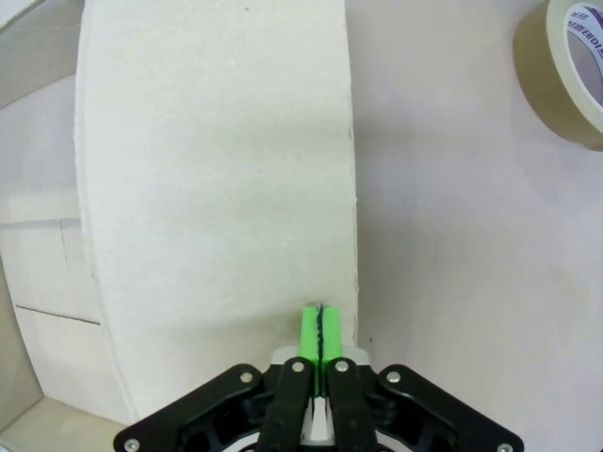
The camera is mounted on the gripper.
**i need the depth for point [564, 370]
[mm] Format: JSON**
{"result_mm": 216}

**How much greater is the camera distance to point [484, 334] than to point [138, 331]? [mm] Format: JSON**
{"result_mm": 83}

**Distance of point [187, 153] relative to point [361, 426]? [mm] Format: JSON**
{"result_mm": 111}

